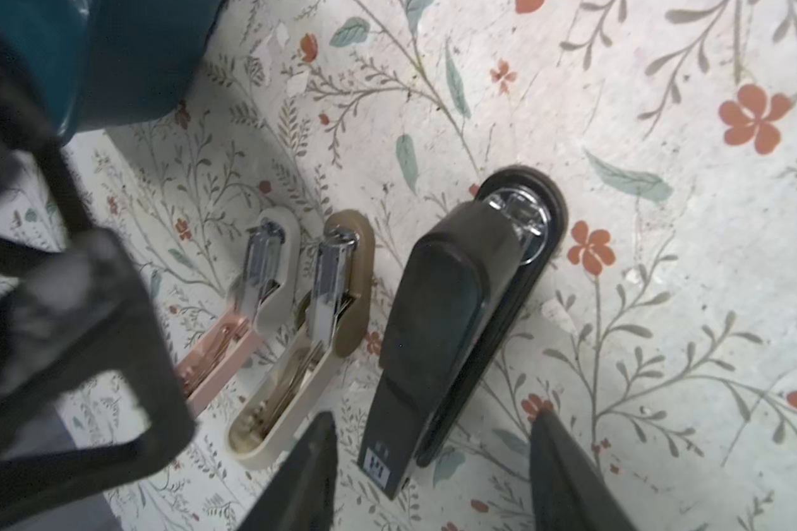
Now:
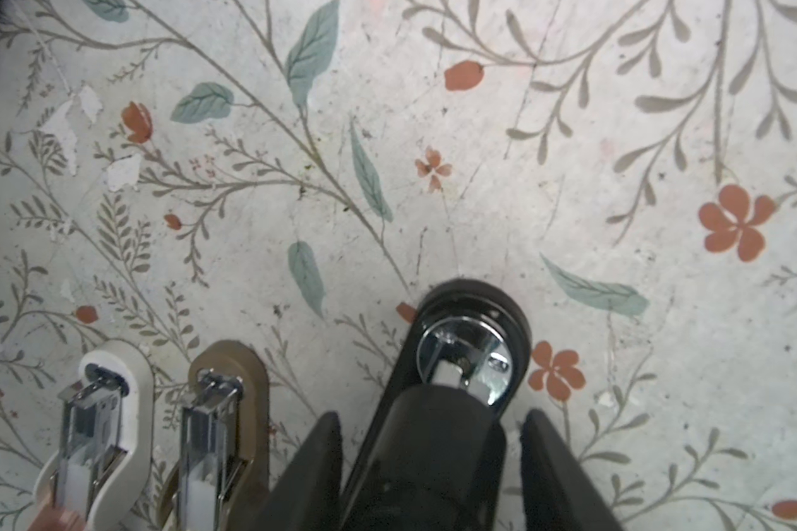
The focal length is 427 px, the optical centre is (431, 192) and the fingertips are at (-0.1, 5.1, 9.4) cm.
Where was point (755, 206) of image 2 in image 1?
[772, 103]
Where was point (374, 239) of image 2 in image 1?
[456, 132]
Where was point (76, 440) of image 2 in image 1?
[251, 270]
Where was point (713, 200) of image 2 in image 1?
[732, 98]
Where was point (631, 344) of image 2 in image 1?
[656, 227]
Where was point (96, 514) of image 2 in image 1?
[258, 320]
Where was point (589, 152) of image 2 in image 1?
[625, 59]
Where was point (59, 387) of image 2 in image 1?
[243, 240]
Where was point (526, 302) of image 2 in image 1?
[567, 186]
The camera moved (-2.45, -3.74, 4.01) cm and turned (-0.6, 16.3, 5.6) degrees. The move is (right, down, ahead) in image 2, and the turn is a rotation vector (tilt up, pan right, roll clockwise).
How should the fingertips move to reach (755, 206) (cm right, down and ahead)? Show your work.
In image 1: (772, 103)
Lens distortion: small
With the camera's turn undone = (772, 103) rotated by (0.6, -16.3, -5.6) degrees = (599, 90)
Parallax in x = 599 - 755 = -156 px
Pixels from centre = 599 - 431 = 168 px
Depth = (focal length * move right - pixels from centre * move ahead) / parallax = (427 * (-2.45) - 168 * 4.01) / (-156) = (-1046.15 - 673.68) / (-156) = -1719.83 / (-156) = 11.0 cm
Right of the camera = (x - centre x) * depth / focal length = (755 - 431) * 11.0 / 427 = 8.3 cm
Down from the camera = (y - centre y) * depth / focal length = (206 - 192) * 11.0 / 427 = 0.4 cm
Offset = (right, down, depth) - fingertips = (8.3, 0.4, 11.0) - (-0.1, 5.1, 9.4) = (8.4, -4.7, 1.6) cm
If I closed now, would that point be between the fingertips? no
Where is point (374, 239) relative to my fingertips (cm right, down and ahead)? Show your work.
In image 1: (456, 132)
Lens distortion: small
With the camera's turn undone = (456, 132) rotated by (0.6, -16.3, -5.6) degrees = (326, 130)
Parallax in y = 130 - 239 = -109 px
Pixels from centre = 130 - 192 = -62 px
Depth = (focal length * move down - pixels from centre * move ahead) / parallax = (427 * (-3.74) - (-62) * 4.01) / (-109) = (-1596.98 - (-248.62)) / (-109) = -1348.36 / (-109) = 12.4 cm
Right of the camera = (x - centre x) * depth / focal length = (374 - 431) * 12.4 / 427 = -1.7 cm
Down from the camera = (y - centre y) * depth / focal length = (239 - 192) * 12.4 / 427 = 1.4 cm
Offset = (right, down, depth) - fingertips = (-1.7, 1.4, 12.4) - (-0.1, 5.1, 9.4) = (-1.6, -3.7, 3.0) cm
If I closed now, would that point be between the fingertips? no
